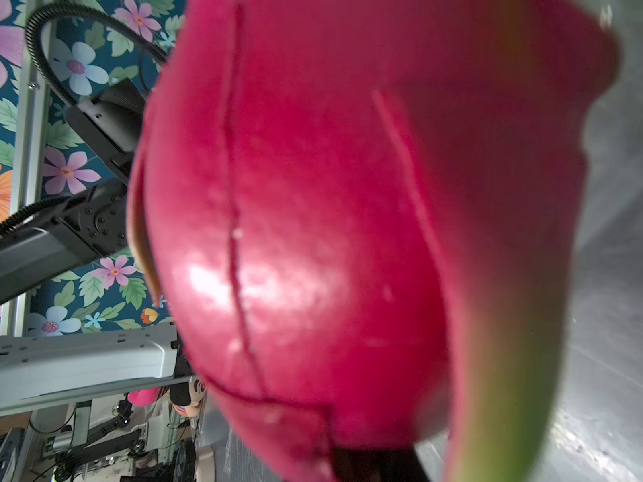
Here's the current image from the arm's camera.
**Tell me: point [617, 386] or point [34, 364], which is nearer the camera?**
Point [617, 386]

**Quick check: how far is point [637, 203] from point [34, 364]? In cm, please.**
56.7 cm

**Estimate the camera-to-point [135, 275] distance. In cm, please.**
70.2 cm

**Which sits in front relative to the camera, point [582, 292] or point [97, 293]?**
Point [582, 292]

